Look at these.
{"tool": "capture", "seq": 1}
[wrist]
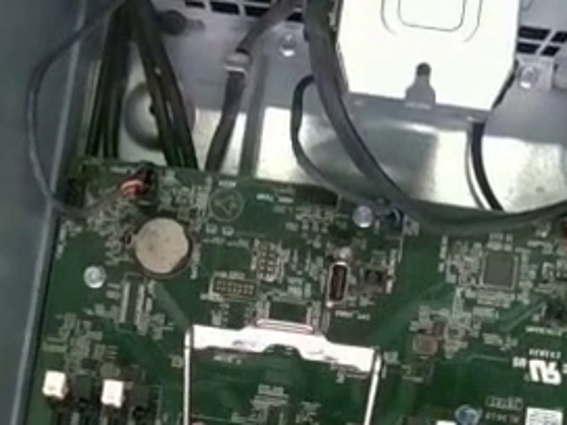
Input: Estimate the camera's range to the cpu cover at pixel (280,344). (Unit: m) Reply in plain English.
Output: About 0.295 m from the camera.
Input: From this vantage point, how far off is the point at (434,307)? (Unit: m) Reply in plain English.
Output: I'd say 0.297 m.
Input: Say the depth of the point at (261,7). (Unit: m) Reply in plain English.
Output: 0.314 m.
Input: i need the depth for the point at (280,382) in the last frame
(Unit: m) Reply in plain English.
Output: 0.294 m from the camera.
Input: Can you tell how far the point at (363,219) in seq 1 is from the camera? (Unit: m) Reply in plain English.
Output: 0.303 m from the camera.
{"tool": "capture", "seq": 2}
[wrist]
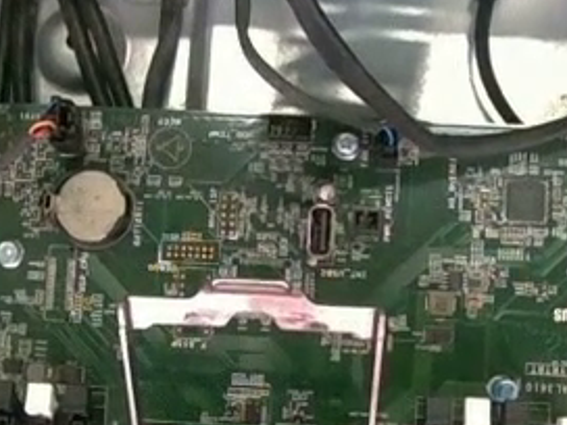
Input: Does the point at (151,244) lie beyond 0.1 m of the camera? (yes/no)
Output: Yes.
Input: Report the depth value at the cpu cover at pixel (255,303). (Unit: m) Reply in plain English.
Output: It's 0.231 m away.
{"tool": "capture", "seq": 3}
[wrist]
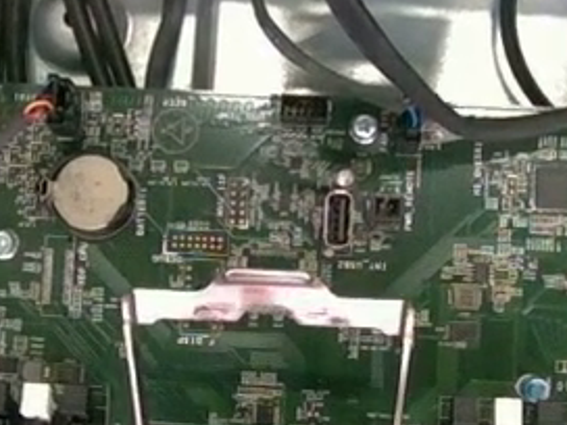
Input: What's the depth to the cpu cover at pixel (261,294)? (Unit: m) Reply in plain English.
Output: 0.215 m, roughly.
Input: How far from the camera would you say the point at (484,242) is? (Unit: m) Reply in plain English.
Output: It's about 0.218 m away.
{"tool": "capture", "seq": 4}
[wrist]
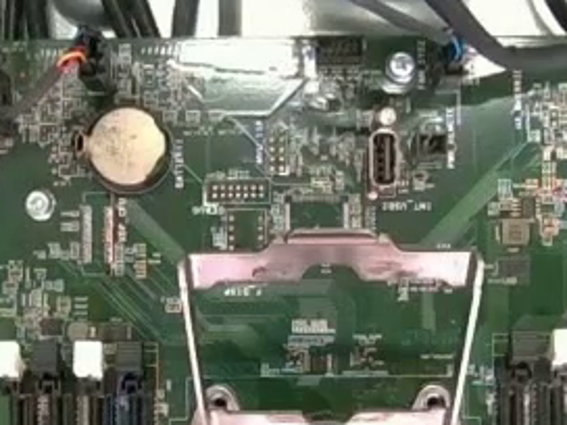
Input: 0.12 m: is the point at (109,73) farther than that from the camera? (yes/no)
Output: Yes.
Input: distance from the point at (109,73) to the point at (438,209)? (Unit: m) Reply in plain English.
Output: They're about 0.093 m apart.
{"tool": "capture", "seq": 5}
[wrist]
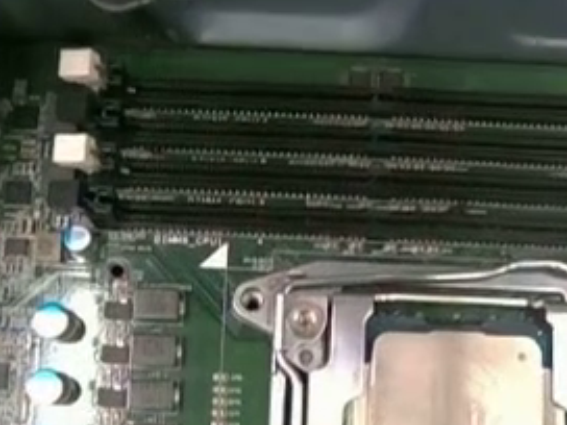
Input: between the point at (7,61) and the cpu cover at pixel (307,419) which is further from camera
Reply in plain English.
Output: The point at (7,61) is further away.
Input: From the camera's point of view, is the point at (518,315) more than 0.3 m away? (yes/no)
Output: No.
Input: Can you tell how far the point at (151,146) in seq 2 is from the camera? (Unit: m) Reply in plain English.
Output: 0.242 m, roughly.
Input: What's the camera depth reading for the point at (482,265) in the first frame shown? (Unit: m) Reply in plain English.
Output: About 0.299 m.
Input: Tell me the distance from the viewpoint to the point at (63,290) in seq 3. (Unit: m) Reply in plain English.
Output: Roughly 0.219 m.
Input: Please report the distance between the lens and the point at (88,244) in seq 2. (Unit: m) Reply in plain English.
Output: It's roughly 0.233 m from the lens.
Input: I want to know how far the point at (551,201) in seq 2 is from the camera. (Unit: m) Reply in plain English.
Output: Looks like 0.235 m.
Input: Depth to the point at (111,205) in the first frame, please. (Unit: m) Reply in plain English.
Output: 0.307 m from the camera.
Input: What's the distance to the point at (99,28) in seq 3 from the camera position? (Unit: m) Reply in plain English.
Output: 0.242 m from the camera.
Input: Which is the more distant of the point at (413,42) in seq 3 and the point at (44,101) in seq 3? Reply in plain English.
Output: The point at (413,42) in seq 3.
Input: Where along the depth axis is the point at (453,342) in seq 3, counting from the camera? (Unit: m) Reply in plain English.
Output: The camera is 0.213 m from the point at (453,342) in seq 3.
